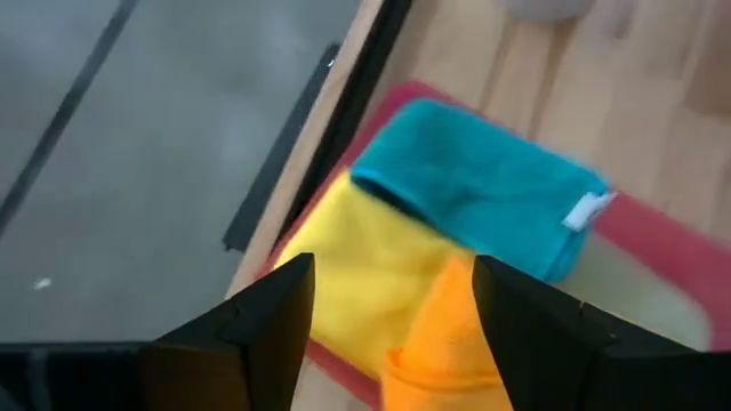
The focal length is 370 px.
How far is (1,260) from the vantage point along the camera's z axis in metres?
1.208

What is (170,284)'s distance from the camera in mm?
1133

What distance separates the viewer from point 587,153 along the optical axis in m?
0.297

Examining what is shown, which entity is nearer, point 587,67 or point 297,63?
point 587,67

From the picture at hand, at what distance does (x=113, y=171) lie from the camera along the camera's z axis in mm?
1250

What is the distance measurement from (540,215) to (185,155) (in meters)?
1.251

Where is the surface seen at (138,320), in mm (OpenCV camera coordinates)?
(-701, 337, 1117)

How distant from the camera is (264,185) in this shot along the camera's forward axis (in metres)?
1.155

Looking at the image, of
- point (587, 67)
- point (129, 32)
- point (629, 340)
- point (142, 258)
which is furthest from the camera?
point (129, 32)

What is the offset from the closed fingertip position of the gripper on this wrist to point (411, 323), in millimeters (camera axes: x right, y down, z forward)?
(16, 49, 112)

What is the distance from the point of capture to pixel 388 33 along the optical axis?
1.099ft

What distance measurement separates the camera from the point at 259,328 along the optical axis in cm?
6.4

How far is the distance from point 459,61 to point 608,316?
0.304 m

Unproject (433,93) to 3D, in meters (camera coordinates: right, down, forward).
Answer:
(0.056, -0.101, 0.319)

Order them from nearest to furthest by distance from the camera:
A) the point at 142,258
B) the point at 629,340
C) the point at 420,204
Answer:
the point at 629,340 < the point at 420,204 < the point at 142,258

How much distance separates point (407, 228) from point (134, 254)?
1225 mm

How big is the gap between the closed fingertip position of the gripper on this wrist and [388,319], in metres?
0.123

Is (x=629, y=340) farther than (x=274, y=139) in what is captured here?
No

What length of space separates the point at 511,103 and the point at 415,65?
3.54 inches

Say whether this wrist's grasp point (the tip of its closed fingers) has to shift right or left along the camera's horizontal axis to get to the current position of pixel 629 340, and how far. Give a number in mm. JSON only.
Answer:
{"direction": "right", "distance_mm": 32}

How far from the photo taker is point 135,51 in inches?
53.43

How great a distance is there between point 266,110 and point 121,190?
0.556m

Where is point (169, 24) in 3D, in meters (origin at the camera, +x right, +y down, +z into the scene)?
(-0.745, -0.694, 1.371)

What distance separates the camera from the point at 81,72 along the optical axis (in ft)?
4.563

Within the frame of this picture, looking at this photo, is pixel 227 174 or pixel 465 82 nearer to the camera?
pixel 465 82

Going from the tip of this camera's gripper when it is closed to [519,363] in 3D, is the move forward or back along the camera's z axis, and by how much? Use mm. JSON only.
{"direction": "back", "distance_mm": 29}

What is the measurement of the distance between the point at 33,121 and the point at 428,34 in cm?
166.9
